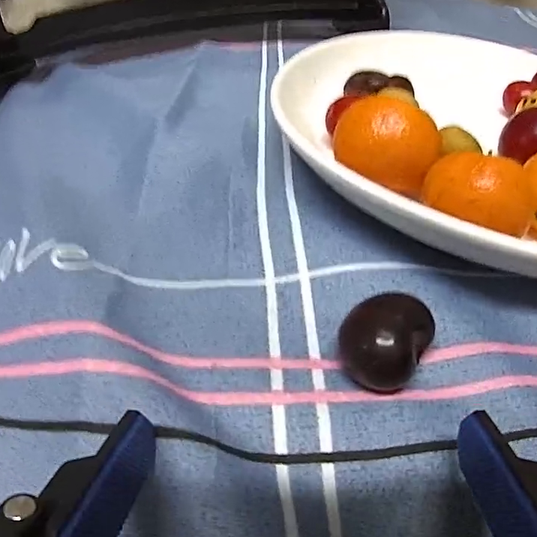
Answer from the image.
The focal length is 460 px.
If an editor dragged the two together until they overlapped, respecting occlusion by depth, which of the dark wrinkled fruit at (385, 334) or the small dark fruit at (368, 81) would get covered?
The small dark fruit.

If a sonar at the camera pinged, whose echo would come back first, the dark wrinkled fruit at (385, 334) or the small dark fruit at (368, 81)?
The dark wrinkled fruit.

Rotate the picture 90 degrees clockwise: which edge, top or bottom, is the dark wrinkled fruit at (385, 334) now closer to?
Bottom.

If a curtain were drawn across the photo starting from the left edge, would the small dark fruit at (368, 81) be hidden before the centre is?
No.

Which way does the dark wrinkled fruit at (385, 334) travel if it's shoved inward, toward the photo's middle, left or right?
Left.

